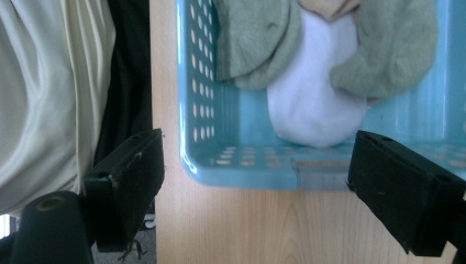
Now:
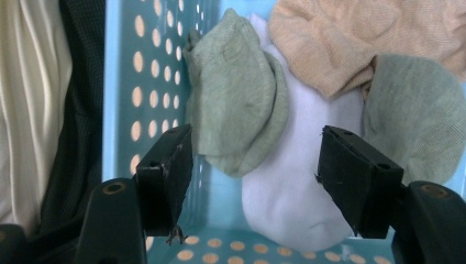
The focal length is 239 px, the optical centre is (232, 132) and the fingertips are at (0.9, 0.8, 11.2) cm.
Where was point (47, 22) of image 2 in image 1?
out of view
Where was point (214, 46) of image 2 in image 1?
out of view
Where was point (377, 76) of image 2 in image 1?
out of view
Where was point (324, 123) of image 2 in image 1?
[328, 41]
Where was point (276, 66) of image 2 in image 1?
out of view
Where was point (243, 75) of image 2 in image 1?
[263, 5]
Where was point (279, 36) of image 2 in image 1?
out of view
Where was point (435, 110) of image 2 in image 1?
[411, 12]
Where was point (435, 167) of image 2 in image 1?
[417, 61]
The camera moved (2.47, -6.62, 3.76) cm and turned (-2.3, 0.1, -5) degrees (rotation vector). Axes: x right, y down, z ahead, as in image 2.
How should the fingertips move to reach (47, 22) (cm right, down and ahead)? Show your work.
Same point in image 1: out of view, so can't triangulate
Depth ≈ 18.0 cm
Right of the camera = (x − centre x) × depth / focal length = (47 − 232) × 18.0 / 239 = -13.9 cm
Down from the camera = (y − centre y) × depth / focal length = (22 − 132) × 18.0 / 239 = -8.3 cm
Offset = (right, down, depth) − fingertips = (-13.9, -8.3, 18.0) − (0.9, 0.8, 11.2) = (-14.8, -9.1, 6.8) cm
Between the fingers? no
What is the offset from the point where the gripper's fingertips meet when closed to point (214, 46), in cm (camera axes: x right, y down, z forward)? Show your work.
Same point in image 1: out of view, so can't triangulate
Depth ≈ 13.8 cm
Right of the camera = (x − centre x) × depth / focal length = (214 − 232) × 13.8 / 239 = -1.0 cm
Down from the camera = (y − centre y) × depth / focal length = (46 − 132) × 13.8 / 239 = -5.0 cm
Offset = (right, down, depth) − fingertips = (-1.0, -5.0, 13.8) − (0.9, 0.8, 11.2) = (-1.9, -5.8, 2.6) cm
Between the fingers? no
